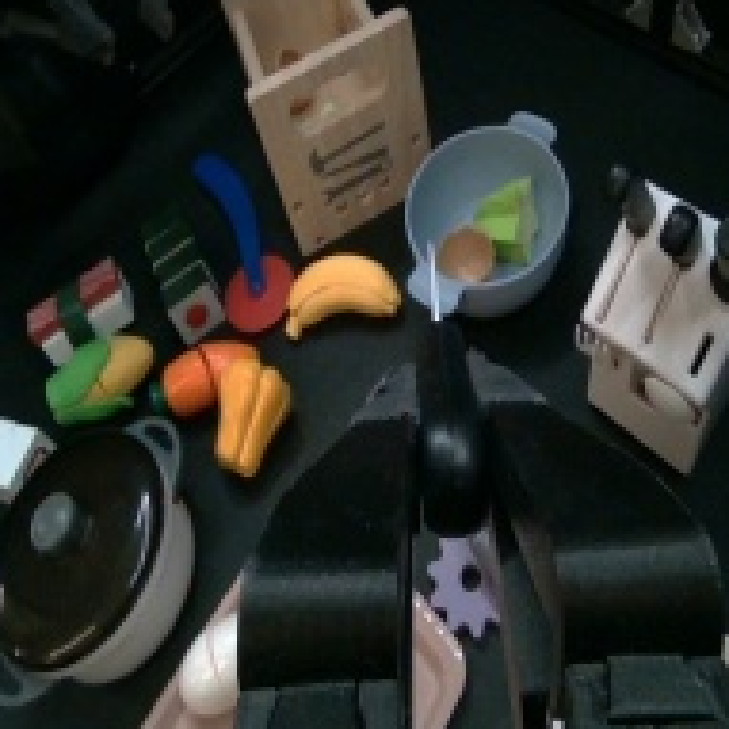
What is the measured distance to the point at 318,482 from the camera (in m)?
0.095

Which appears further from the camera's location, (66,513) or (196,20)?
(196,20)

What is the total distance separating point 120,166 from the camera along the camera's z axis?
669 mm

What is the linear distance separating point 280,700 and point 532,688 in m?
0.050

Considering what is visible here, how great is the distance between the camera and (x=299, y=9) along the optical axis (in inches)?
21.76

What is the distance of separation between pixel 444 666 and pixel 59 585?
0.766 feet

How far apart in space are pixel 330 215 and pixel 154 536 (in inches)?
8.99

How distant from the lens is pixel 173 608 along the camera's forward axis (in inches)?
15.80

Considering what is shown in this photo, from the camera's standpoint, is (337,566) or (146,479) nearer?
(337,566)

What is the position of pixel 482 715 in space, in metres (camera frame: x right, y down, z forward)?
(0.068, 0.149, 0.343)

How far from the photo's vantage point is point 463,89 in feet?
1.884

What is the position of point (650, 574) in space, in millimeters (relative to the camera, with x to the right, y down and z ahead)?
(35, 19, 72)

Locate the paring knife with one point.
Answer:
(433, 261)

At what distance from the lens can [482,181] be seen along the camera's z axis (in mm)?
461

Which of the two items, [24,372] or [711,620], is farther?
[24,372]

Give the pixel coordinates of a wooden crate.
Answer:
(322,43)

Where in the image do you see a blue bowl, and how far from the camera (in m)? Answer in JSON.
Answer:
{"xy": [459, 181], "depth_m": 0.460}

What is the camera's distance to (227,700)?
36.7cm

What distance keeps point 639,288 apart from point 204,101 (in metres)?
0.553

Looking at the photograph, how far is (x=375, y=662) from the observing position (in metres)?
0.074
